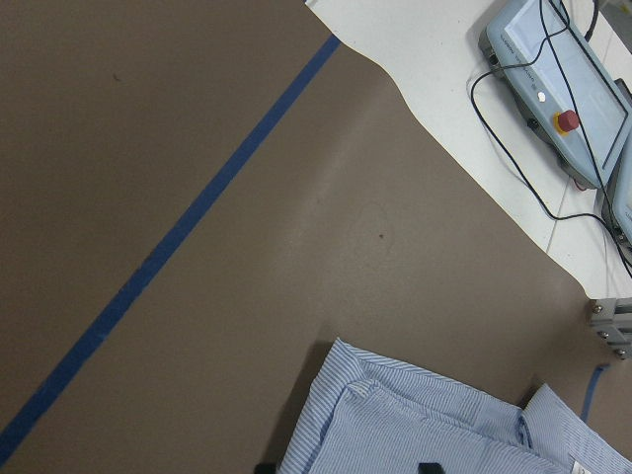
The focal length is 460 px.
the spot at pixel x=159, y=153 distance from lens: 28.2 centimeters
camera-to-spot at pixel x=513, y=161 distance: 64.3 centimeters
the spot at pixel x=320, y=373 distance from viewpoint: 30.5 centimeters
farther target (the spot at pixel x=461, y=182, the spot at pixel x=153, y=52): the spot at pixel x=461, y=182
depth to the spot at pixel x=185, y=149: 29.1 centimeters
depth at the spot at pixel x=128, y=305: 25.5 centimeters
